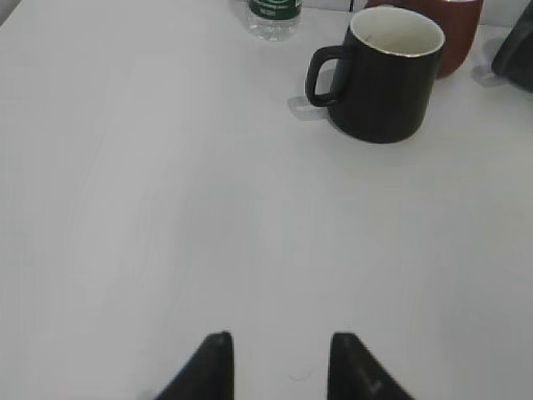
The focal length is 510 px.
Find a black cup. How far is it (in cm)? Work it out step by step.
Position in the image: (397, 103)
Edges: (314, 53), (431, 88)
Size in the image = sqrt((431 - 314)^2 + (88 - 53)^2) = 122 px
True size ≈ 10.2 cm
Depth = focal length * true size / size in the image = 510 * 10.2 / 122 = 42.6 cm
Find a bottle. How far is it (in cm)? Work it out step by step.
Position in the image: (272, 18)
Edges: (247, 20), (298, 20)
Size in the image = 298 - 247 = 51 px
True size ≈ 5.6 cm
Depth = focal length * true size / size in the image = 510 * 5.6 / 51 = 56.0 cm
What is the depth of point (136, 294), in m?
0.340
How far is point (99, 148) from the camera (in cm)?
43.2
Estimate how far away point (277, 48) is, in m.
0.567
